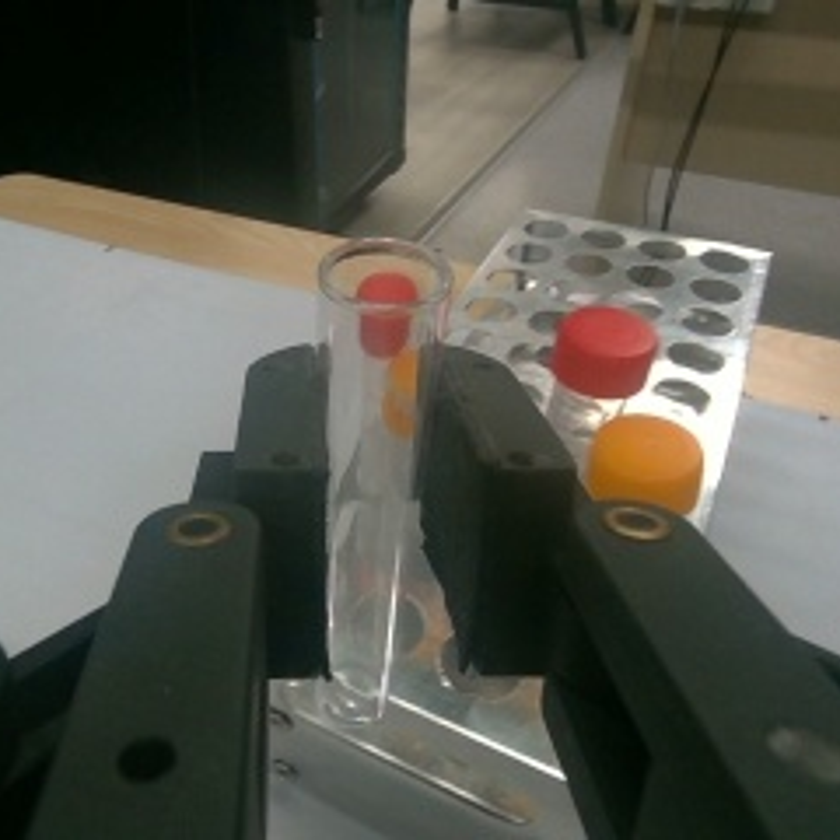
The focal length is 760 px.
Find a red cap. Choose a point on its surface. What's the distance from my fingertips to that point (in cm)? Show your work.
Where the fingertips would meet: at (378, 464), depth ≈ 11.2 cm
Red cap: at (603, 355), depth ≈ 20.0 cm
Forward = object depth − fingertip depth = 20.0 − 11.2 = 8.8 cm
Right of the fingertips ≈ 6.7 cm
Down from the fingertips ≈ -2.4 cm
Distance = √(forward² + right² + down²) = √(8.8² + 6.7² + (-2.4)²) = 11.3 cm
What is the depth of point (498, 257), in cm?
31.2
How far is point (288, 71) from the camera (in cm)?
146.3
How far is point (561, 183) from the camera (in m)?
2.205
